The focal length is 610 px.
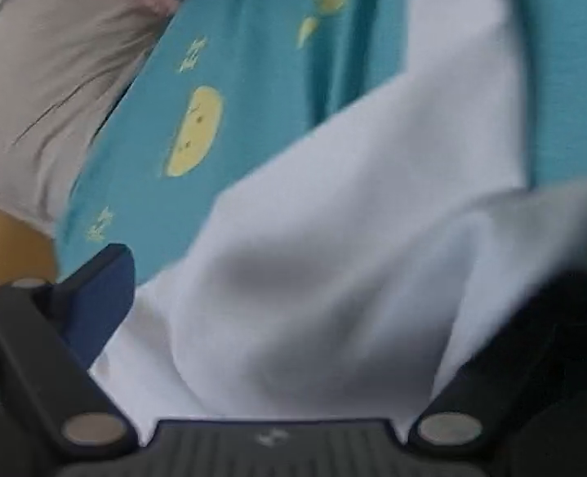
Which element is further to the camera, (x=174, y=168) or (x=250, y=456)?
(x=174, y=168)

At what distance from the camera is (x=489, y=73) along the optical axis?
13.8cm

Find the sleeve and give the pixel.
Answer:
(396, 193)

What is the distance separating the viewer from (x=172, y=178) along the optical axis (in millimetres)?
426

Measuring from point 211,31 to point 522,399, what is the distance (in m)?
0.46

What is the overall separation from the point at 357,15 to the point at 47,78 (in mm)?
579

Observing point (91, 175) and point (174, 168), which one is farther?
point (91, 175)

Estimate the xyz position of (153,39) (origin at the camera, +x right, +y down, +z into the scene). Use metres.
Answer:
(-0.171, -0.237, 0.693)

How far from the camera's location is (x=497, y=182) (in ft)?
0.44

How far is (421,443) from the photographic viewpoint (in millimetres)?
62

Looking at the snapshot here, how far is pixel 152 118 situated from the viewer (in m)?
0.56

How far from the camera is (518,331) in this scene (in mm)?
81

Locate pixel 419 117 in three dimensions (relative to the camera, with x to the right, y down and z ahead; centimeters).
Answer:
(2.9, -2.7, 13.5)

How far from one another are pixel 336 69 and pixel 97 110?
51.7 centimetres

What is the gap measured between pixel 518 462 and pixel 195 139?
377mm

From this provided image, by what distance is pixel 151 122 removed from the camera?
555 millimetres

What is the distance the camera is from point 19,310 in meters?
0.08

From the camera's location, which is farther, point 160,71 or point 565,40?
point 160,71
